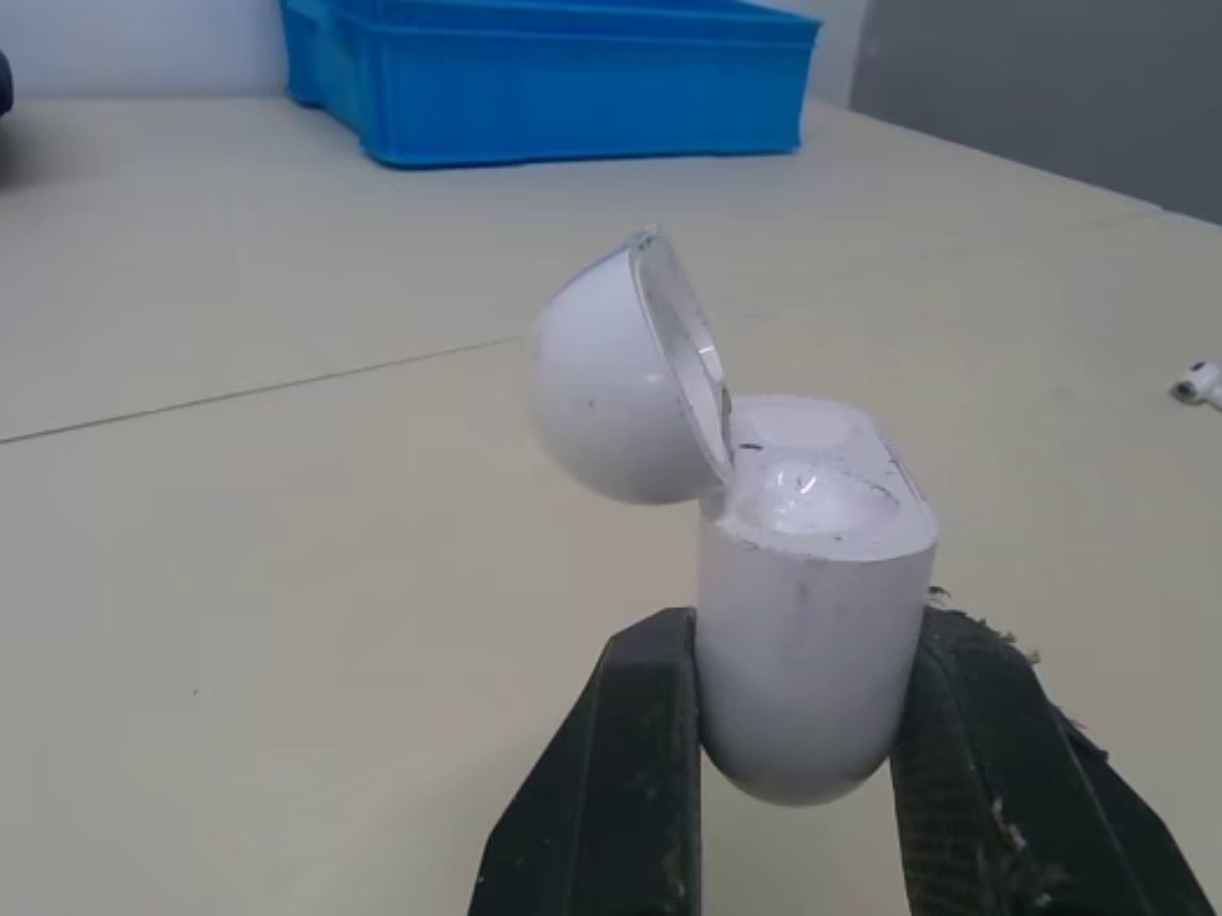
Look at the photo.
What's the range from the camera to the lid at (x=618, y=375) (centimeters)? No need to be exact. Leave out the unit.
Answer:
7
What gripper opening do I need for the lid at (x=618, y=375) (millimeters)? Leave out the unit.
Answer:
18
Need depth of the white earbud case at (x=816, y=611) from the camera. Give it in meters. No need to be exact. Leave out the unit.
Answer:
0.07
